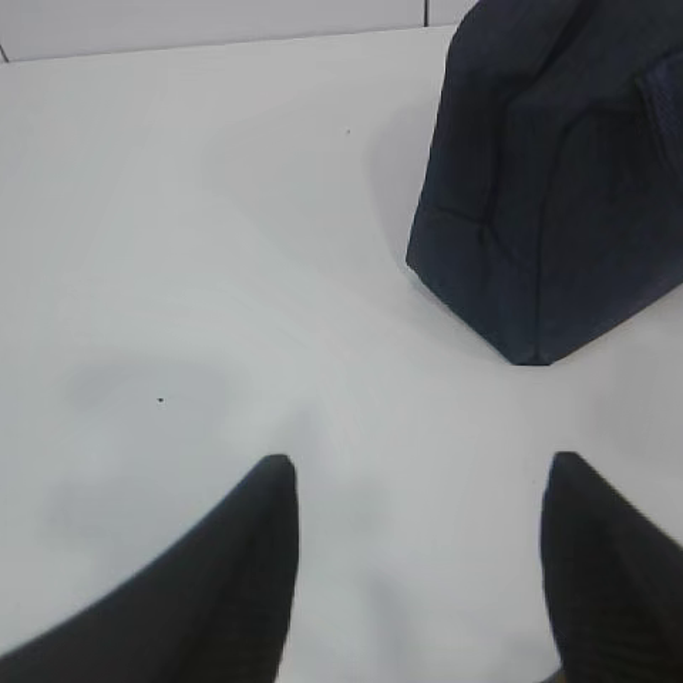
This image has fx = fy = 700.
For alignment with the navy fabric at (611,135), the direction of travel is right.
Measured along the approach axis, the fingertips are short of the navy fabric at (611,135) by 9.8 in.
